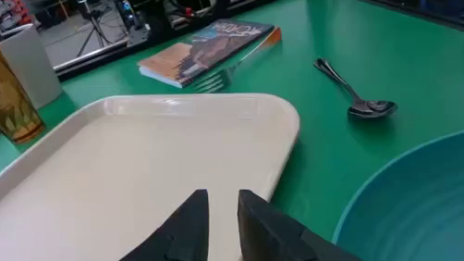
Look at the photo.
[INFO] the tray located at <80, 198> horizontal offset from tool tip (centimetres): 14.9 left
[INFO] finger-to-fork gap (centimetres): 42.5
[INFO] the spoon side-to-side offset relative to the gripper (centimetres): 16.9 right
